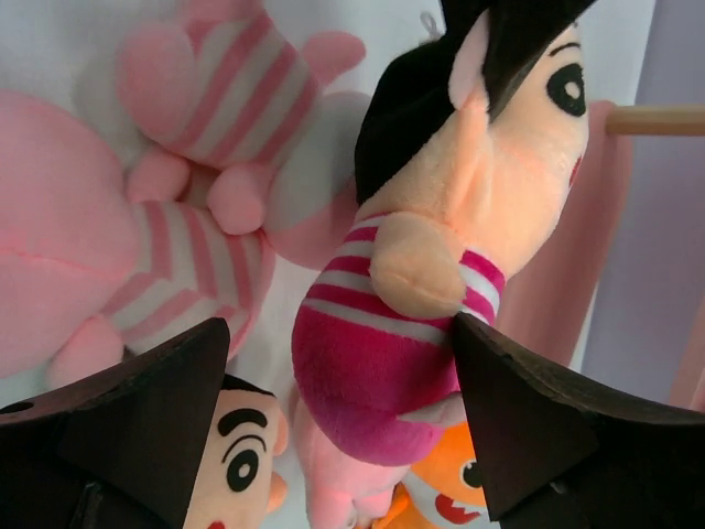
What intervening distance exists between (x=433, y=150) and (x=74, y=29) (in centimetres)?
19.3

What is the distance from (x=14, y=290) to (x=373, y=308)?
0.133 meters

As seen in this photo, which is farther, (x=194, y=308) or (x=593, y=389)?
(x=194, y=308)

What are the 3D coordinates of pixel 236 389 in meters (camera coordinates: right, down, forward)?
(-0.065, 0.067, 0.240)

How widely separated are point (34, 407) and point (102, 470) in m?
0.016

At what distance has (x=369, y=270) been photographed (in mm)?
145

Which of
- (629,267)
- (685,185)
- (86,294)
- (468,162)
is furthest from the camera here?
(629,267)

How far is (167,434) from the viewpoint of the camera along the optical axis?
100 mm

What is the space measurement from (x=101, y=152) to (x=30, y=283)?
64mm

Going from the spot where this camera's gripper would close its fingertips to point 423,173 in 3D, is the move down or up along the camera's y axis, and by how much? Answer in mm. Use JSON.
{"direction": "up", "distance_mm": 52}

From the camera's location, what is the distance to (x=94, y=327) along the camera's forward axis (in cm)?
19.6

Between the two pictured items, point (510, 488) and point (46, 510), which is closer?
point (46, 510)

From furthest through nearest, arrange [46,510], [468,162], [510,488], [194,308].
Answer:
[194,308] > [468,162] > [510,488] > [46,510]

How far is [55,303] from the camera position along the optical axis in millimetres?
172

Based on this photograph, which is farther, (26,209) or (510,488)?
(26,209)

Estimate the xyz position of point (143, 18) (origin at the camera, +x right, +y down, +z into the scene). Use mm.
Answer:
(-111, -132, 227)

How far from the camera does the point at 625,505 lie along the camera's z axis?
0.058 m

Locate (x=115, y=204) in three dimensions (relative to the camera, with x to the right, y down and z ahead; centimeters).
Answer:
(-10.1, -2.7, 18.3)

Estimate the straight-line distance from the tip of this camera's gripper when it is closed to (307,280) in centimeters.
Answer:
18.2

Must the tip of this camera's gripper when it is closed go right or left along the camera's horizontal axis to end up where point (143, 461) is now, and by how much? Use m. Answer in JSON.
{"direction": "left", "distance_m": 0.038}

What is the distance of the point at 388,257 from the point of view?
0.138m

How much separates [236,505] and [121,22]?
0.840ft

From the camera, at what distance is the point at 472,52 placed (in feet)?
0.397

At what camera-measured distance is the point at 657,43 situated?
523 mm

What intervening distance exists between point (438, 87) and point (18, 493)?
0.507 ft

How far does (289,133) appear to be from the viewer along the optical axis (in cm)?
22.1

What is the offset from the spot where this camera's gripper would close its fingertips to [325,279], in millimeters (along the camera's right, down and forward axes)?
(-5, -15, 10)
